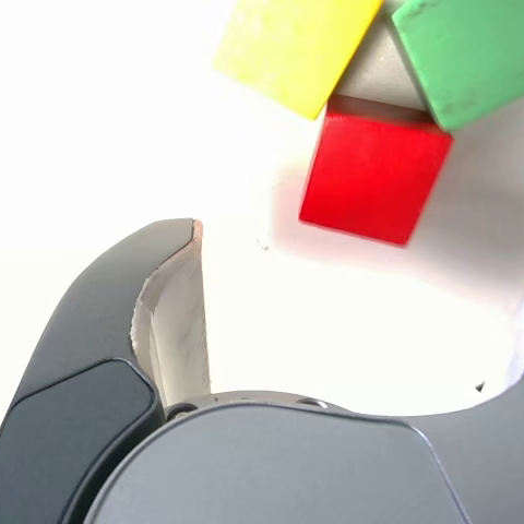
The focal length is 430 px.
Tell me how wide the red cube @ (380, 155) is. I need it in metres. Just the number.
0.040
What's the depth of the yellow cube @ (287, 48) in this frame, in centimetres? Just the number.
13.3
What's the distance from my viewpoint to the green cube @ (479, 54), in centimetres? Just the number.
11.9
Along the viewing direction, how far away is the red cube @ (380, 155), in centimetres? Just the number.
14.0
